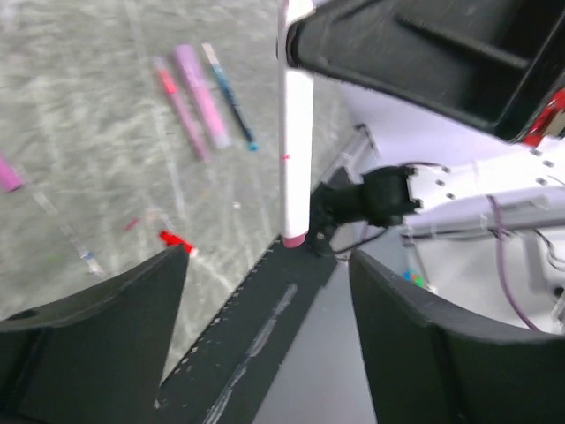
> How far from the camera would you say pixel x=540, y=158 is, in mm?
Pixel x=540, y=158 sits about 411 millimetres away.
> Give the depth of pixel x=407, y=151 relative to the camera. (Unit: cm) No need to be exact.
I'd estimate 78 centimetres.
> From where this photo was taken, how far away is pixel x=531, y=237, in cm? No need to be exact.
I'd estimate 74 centimetres.
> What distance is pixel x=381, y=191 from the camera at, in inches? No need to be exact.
Depth: 19 inches.
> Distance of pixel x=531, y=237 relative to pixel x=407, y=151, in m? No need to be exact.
approx 0.32 metres
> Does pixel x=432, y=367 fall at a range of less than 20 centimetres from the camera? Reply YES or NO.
YES
